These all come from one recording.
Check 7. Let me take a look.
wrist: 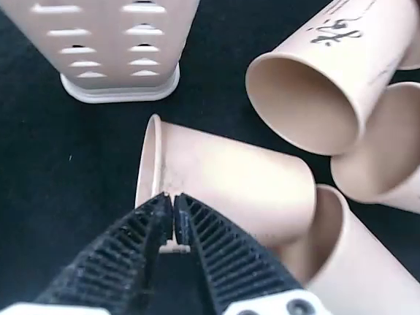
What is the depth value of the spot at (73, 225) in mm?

Close to 202 mm.

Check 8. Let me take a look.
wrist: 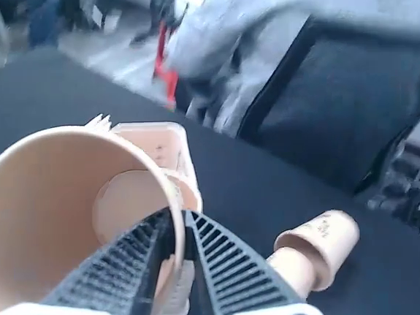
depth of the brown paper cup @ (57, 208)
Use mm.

Approximately 160 mm.

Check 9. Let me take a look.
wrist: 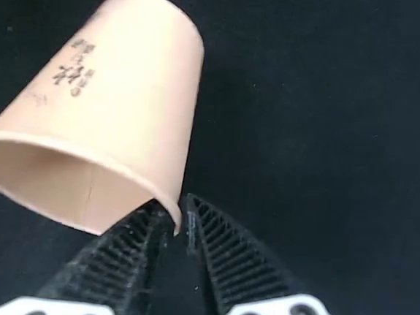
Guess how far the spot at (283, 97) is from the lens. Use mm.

Roughly 253 mm from the viewpoint.

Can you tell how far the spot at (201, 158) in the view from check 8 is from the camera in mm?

518 mm or so.

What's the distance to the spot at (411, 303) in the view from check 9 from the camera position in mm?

295 mm, roughly.

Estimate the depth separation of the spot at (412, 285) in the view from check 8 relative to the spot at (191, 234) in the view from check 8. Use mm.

About 293 mm further away.

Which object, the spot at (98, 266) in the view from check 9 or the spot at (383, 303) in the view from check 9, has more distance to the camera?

the spot at (383, 303) in the view from check 9

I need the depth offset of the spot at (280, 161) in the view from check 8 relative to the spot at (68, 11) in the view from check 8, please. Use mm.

Depth difference is -1717 mm.

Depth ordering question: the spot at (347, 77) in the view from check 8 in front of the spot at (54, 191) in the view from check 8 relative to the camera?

no

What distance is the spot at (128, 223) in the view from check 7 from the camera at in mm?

Close to 110 mm.

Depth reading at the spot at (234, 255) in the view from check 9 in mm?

102 mm or so.

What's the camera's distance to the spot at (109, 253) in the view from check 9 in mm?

That's 99 mm.

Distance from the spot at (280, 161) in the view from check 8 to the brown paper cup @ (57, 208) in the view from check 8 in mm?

Approximately 411 mm.

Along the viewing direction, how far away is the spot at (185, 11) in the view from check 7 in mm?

Roughly 119 mm.

